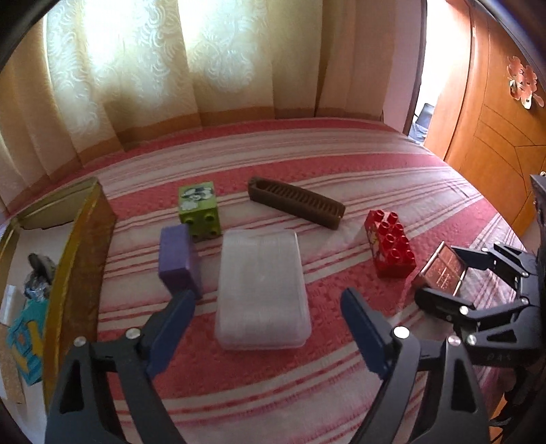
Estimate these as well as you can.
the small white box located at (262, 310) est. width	0.050 metres.
